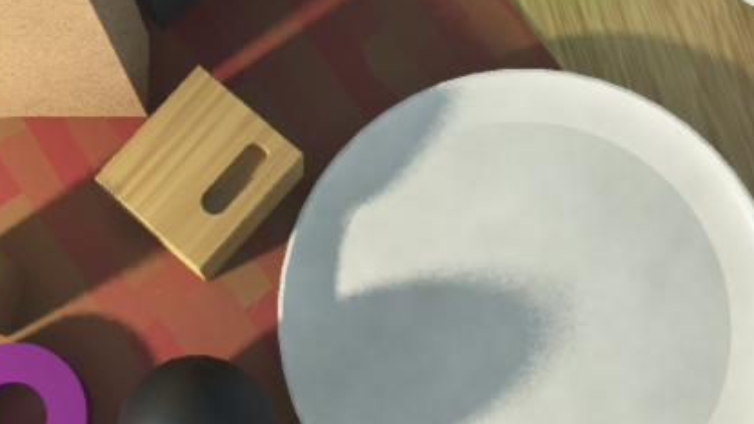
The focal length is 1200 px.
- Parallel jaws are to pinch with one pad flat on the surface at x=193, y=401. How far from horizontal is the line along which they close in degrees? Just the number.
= 66
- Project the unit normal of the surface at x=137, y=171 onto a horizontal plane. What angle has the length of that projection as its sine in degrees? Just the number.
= 0
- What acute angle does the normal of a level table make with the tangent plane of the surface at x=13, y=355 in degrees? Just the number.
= 90
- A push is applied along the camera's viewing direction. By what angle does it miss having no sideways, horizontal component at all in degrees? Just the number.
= 11
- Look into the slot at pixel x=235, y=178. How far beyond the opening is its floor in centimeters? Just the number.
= 1
